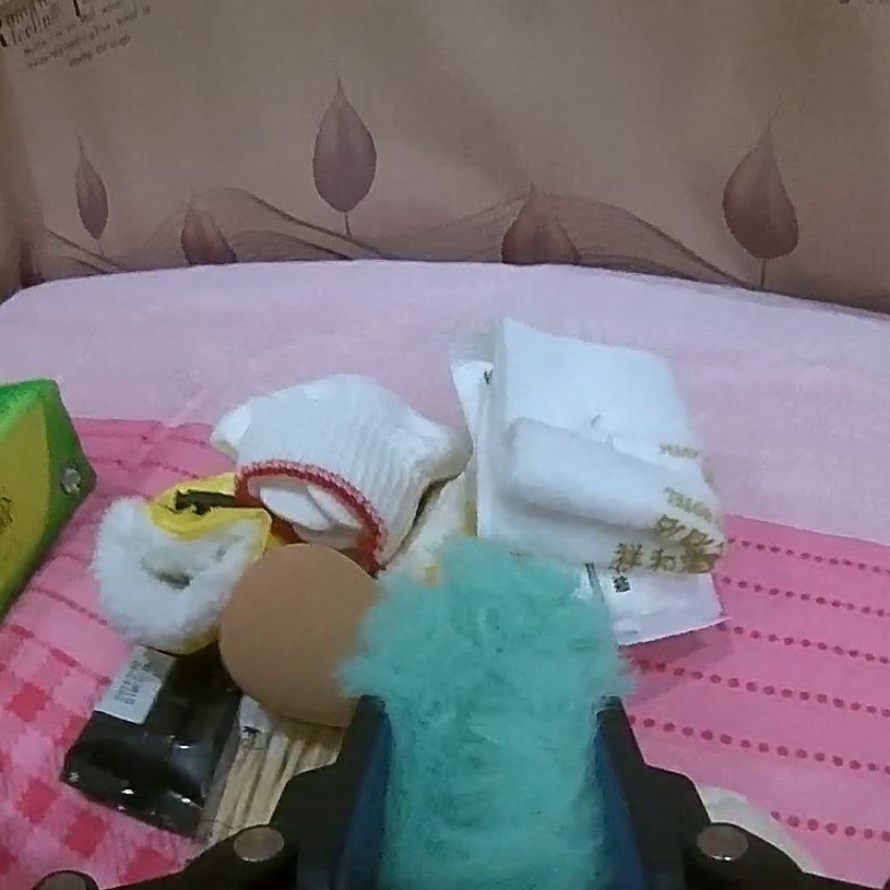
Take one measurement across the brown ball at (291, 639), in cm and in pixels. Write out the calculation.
True span ≈ 4.1 cm
Edges: (276, 713), (312, 545)
Span in the image = √((312 - 276)² + (713 - 545)²) = 172 px
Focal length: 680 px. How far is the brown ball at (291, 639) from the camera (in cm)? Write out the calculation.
Depth = focal length × true span / span in the image = 680 × 4.1 / 172 = 16.2 cm
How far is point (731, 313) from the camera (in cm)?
34.1
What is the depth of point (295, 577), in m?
0.153
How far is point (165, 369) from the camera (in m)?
0.351
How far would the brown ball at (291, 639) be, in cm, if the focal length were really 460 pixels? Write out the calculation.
Depth = focal length × true span / span in the image = 460 × 4.1 / 172 = 11.0 cm
